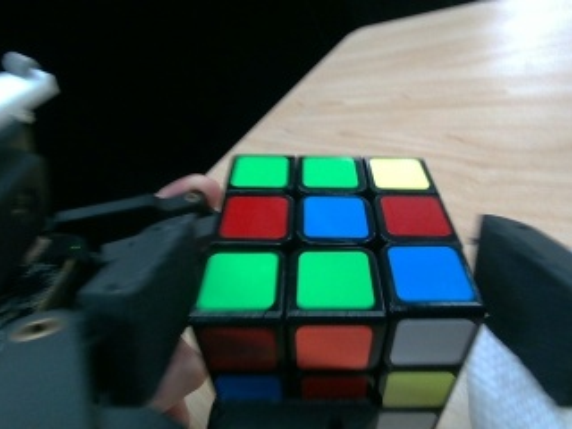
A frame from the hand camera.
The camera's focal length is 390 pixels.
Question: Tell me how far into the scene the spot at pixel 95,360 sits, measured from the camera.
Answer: 0.061 metres.

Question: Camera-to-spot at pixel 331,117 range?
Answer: 0.430 metres.

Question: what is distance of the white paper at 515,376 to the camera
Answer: 0.161 metres.

